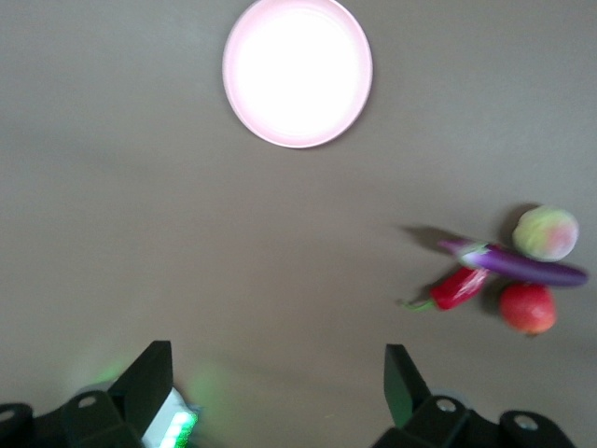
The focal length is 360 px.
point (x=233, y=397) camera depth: 68.5cm
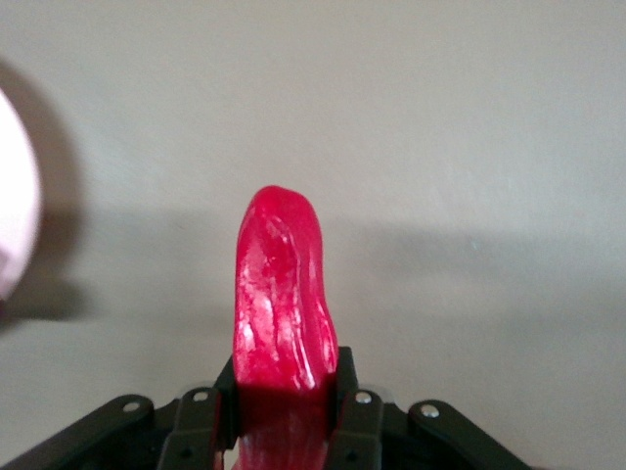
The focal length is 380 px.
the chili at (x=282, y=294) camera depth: 12.4cm
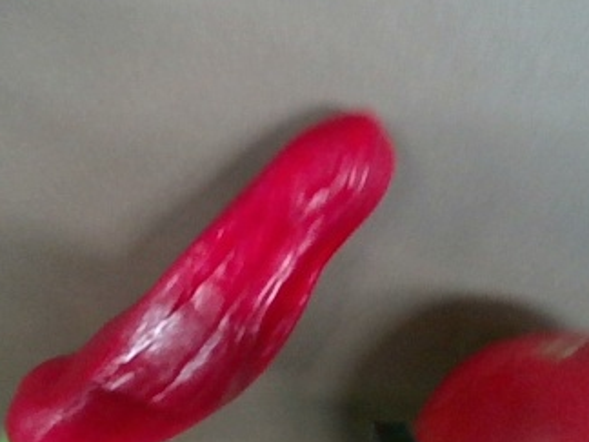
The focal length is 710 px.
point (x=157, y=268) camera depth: 20.7cm
